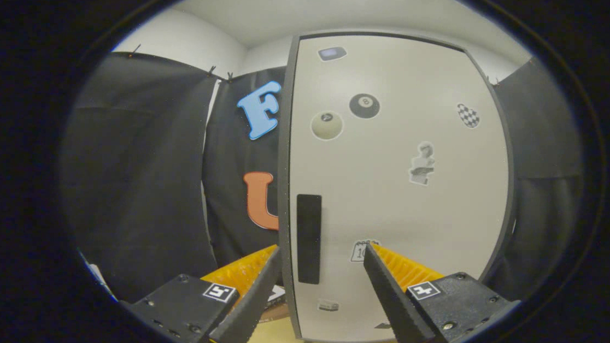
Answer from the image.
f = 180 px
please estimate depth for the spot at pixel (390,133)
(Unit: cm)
22.1 centimetres
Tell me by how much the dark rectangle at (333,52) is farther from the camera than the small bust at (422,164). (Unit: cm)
5.6 centimetres
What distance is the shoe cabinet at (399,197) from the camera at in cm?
21.3 centimetres
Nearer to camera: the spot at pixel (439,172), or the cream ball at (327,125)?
the spot at pixel (439,172)
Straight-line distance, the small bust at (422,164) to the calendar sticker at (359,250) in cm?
17.0 centimetres
